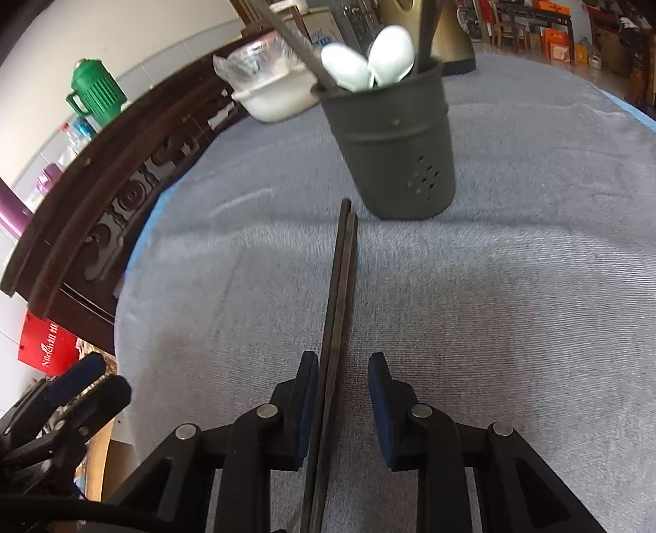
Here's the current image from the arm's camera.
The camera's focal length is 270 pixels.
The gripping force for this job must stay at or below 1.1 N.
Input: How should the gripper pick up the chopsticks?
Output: Close the jaws gently across their thin sides near the middle, keeping the two sticks together as they are lifted.
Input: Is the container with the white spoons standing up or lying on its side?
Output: It is standing upright on the cloth.
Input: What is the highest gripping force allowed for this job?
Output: 1.1 N
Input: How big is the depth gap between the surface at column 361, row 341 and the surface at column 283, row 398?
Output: About 5.9 centimetres.
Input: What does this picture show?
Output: A black gripper reaches over a grey cloth-covered table with a pair of dark chopsticks, a holder of utensils with white spoons, a white bowl and a gold-coloured vessel, with a carved dark wooden piece at the left.
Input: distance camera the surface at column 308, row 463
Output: About 11.1 centimetres.
